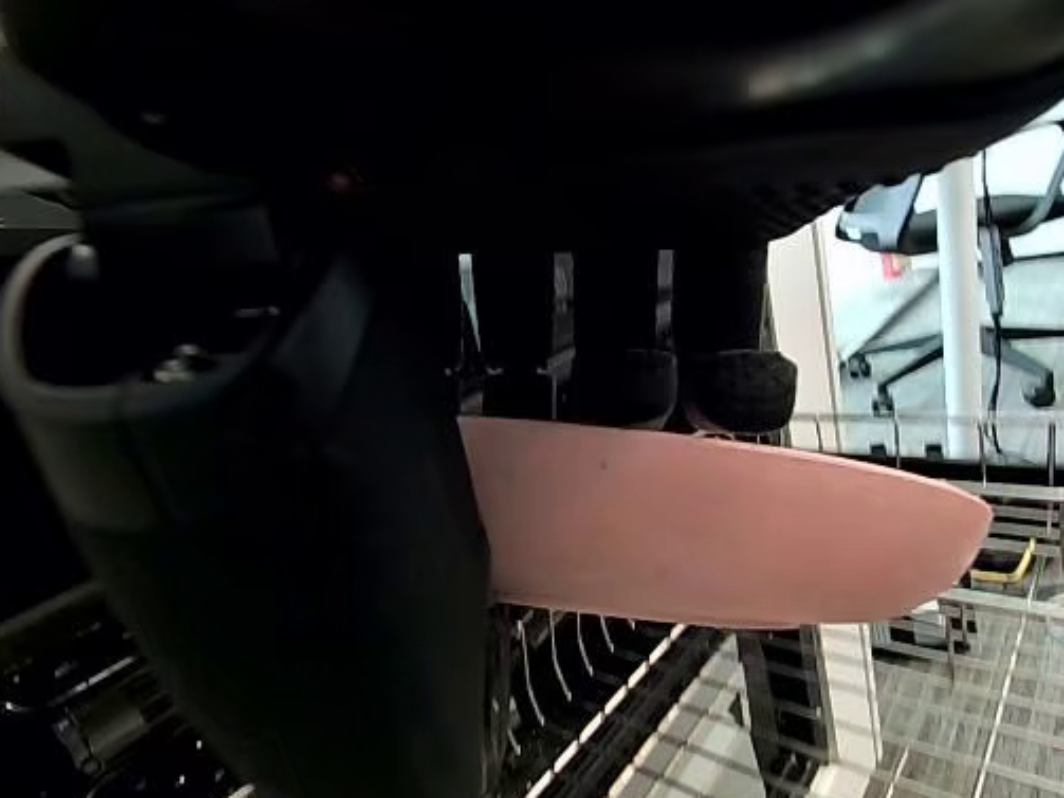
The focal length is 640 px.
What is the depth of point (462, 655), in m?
0.07
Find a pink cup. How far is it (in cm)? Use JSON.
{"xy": [737, 526], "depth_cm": 9.2}
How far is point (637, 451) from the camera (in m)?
0.09
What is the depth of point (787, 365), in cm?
11.2
